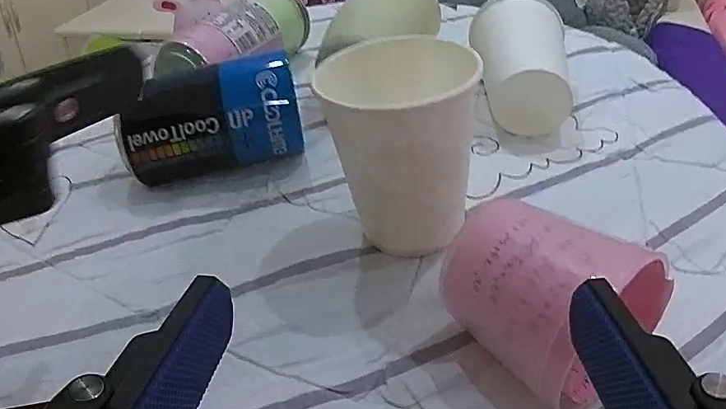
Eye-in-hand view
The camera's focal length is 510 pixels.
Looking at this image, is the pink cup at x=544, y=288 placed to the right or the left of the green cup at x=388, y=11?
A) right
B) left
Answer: A
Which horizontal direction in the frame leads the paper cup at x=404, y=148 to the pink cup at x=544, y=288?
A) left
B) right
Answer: B
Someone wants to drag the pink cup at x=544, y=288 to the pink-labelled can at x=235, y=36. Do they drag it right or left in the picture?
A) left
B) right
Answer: A
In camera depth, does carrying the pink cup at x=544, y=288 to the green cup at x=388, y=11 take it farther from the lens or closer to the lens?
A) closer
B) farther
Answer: B
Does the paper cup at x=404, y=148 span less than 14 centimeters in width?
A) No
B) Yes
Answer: B
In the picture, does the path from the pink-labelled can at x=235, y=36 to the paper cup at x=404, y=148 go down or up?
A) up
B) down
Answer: B
